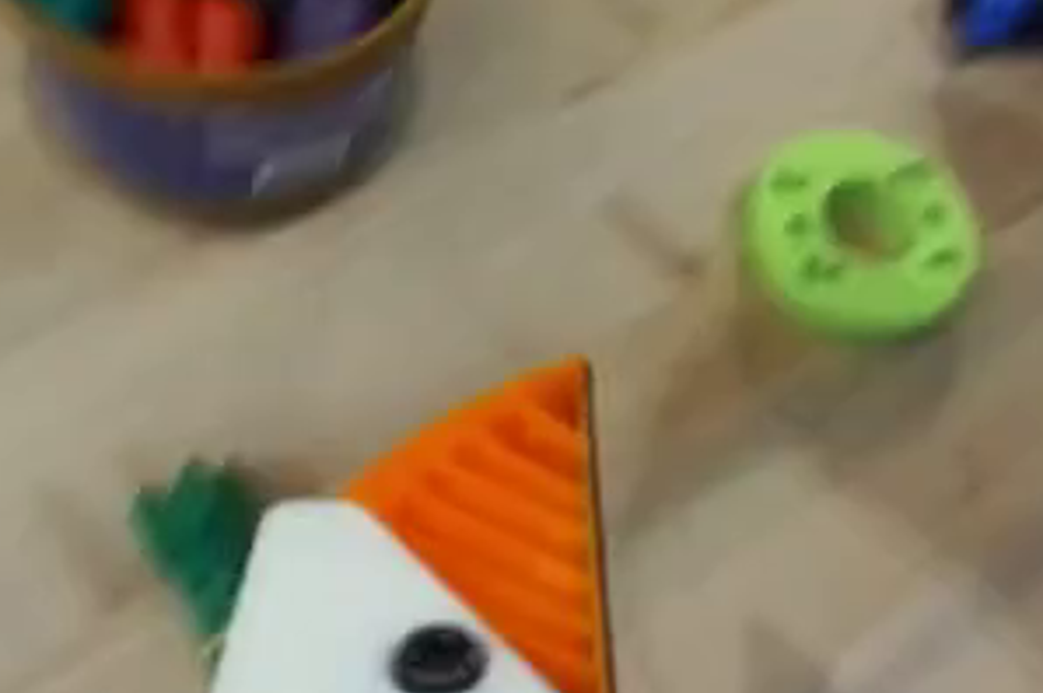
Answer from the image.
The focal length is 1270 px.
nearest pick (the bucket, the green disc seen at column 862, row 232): the bucket
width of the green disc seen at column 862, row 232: 3.6 inches
